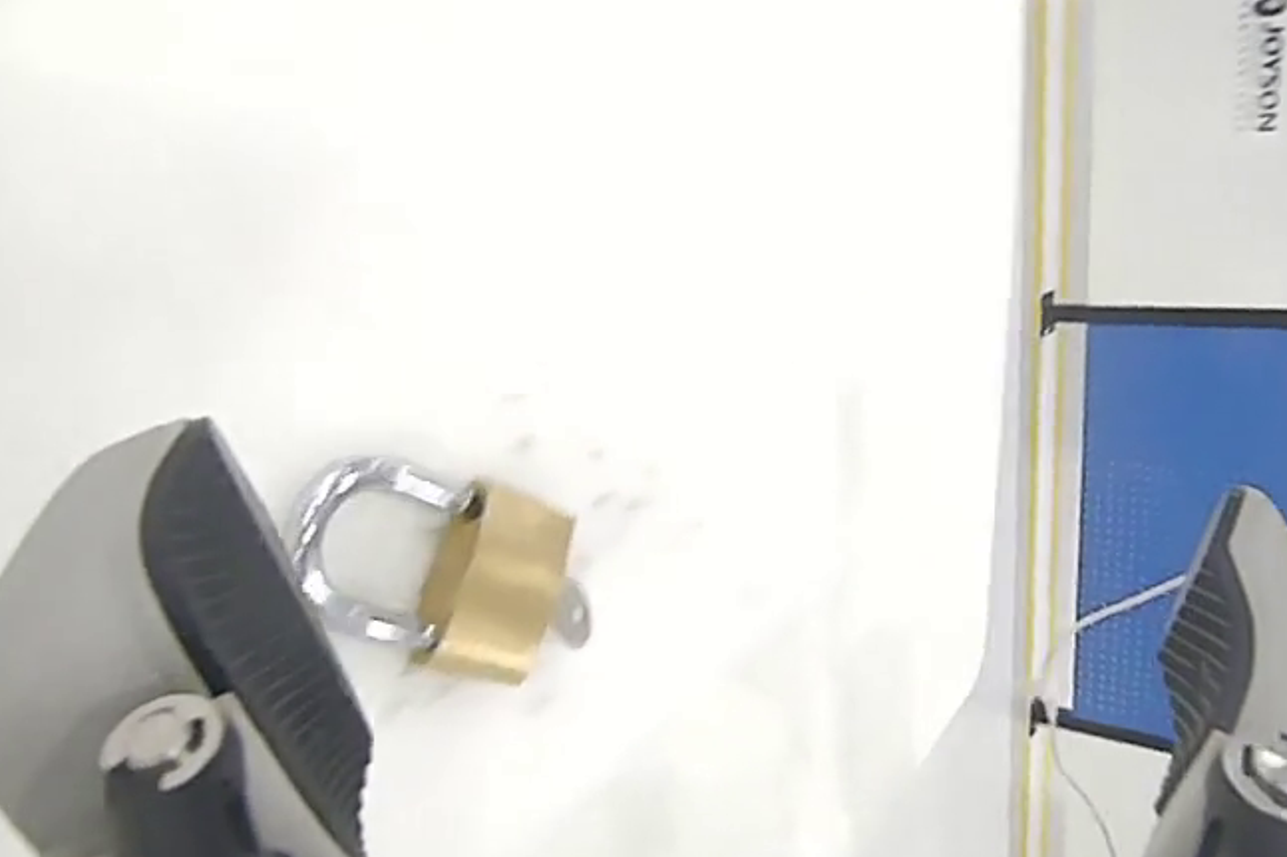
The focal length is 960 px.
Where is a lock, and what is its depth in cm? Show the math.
Position in the image: (498, 585)
Edges: (420, 664), (464, 484)
Apparent size = √((464 - 420)² + (664 - 484)²) = 185 px
Actual size ≈ 4.3 cm
Depth = focal length × actual size / apparent size = 960 × 4.3 / 185 = 22.3 cm
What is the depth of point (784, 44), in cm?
33.2
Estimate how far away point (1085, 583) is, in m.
3.253
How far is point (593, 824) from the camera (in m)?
0.296
